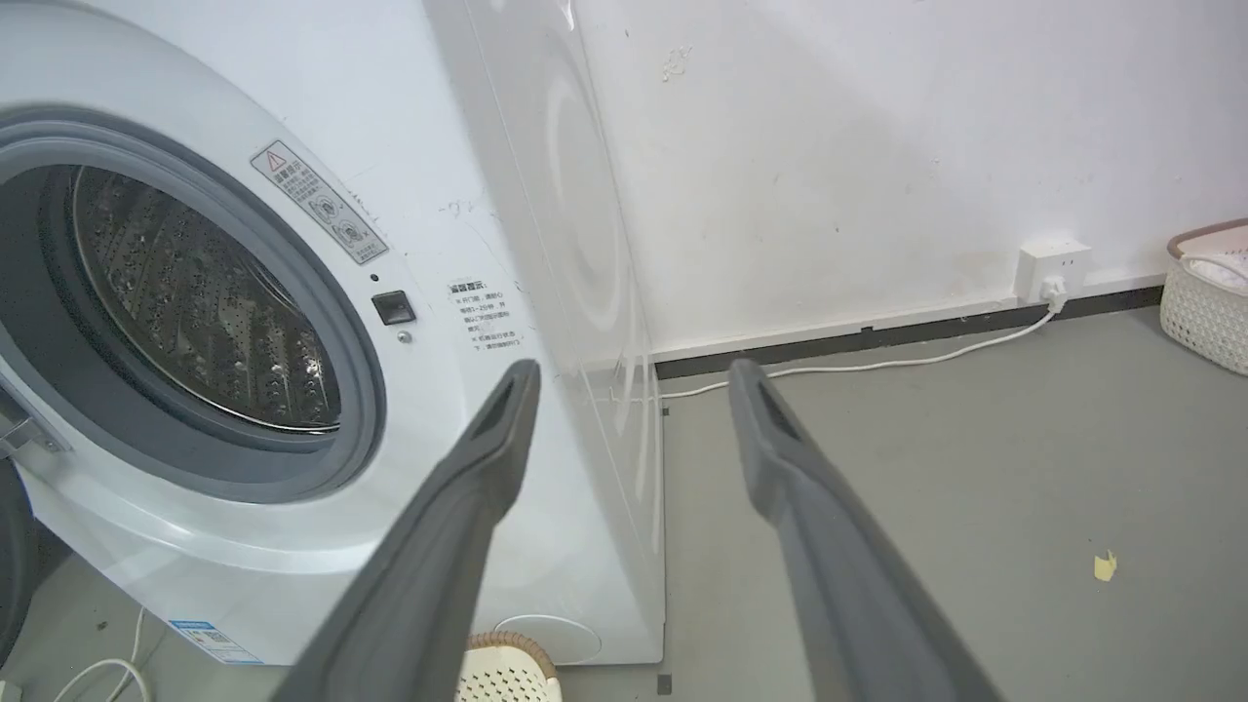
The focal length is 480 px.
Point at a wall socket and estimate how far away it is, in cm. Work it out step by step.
Position in the image: (1050, 256)
Endpoints: (1017, 271), (1086, 271)
Size in the image = 1086 − 1017 = 69 px
True size ≈ 10.8 cm
Depth = focal length × true size / size in the image = 480 × 10.8 / 69 = 75.1 cm
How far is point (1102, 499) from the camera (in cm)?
56.5
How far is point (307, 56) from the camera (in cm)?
21.9
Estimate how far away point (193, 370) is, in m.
0.507
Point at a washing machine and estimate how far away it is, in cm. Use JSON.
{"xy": [314, 222], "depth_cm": 28.5}
